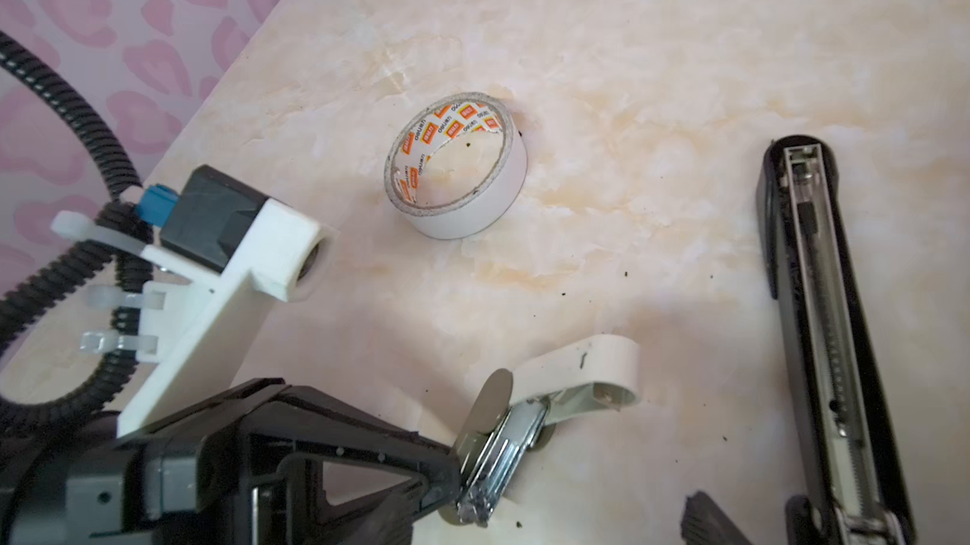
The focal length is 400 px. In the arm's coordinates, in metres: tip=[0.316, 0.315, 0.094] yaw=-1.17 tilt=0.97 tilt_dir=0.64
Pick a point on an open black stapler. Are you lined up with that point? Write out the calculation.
Open black stapler: pixel (835, 362)
Where the gripper would land, going straight down: (606, 509)
Error right in the image ≈ 0.087 m
Error up in the image ≈ 0.042 m
Image right, in the arm's axes = (cos(yaw), sin(yaw)) = (cos(-1.17), sin(-1.17)) = (0.390, -0.921)
Image up, in the arm's axes = (-sin(yaw), cos(yaw)) = (0.921, 0.390)
Move = error right × image right + error up × image up = 0.087 × (0.390, -0.921) + 0.042 × (0.921, 0.390) = (0.073, -0.064) m
Goal = tip + move = (0.316, 0.315) + (0.073, -0.064) = (0.389, 0.251) m
Distance to move = √(0.073² + (-0.064)²) = 0.097 m
Lined up (within 0.02 m)? 0.097 ≥ 0.02, so no
